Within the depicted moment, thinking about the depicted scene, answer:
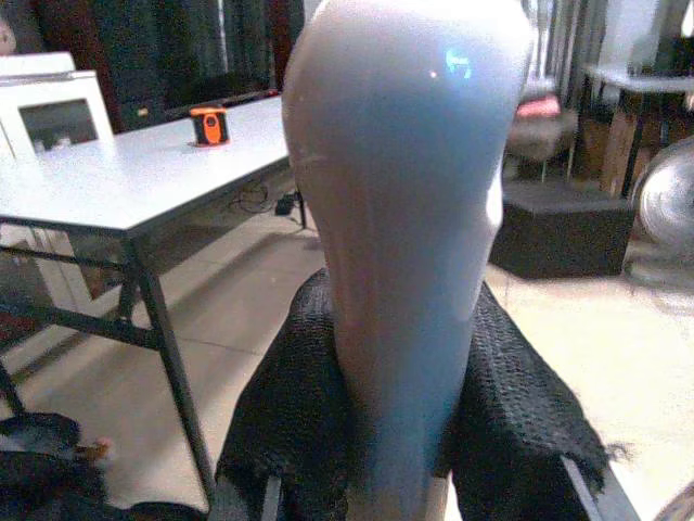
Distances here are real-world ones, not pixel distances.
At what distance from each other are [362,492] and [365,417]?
0.047 feet

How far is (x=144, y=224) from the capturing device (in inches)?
22.43

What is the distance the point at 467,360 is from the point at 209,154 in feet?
3.03

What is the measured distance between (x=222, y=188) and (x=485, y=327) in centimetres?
69.0

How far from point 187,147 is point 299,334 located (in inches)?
40.46

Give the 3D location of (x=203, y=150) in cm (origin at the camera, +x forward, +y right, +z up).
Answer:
(94.4, -31.7, 23.6)

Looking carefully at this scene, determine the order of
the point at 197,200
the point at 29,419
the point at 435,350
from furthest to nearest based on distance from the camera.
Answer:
the point at 29,419, the point at 197,200, the point at 435,350

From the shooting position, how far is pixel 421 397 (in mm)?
61

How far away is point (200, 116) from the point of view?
38.37 inches

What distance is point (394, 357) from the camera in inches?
2.37

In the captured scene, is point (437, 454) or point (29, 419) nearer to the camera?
point (437, 454)

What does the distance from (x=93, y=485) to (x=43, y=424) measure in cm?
16.0

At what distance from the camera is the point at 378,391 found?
0.207ft

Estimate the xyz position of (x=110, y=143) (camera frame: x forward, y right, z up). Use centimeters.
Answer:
(109.0, -59.8, 29.0)

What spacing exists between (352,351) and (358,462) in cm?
1.8

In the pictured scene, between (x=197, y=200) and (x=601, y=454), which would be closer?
(x=601, y=454)

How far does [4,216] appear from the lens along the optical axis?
0.61 meters

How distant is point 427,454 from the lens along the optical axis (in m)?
0.07

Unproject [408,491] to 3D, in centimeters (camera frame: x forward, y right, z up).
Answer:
(6.7, 0.9, -3.5)

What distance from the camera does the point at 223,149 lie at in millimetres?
943

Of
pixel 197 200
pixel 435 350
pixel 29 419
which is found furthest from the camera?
pixel 29 419

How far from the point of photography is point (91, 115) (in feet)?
4.54
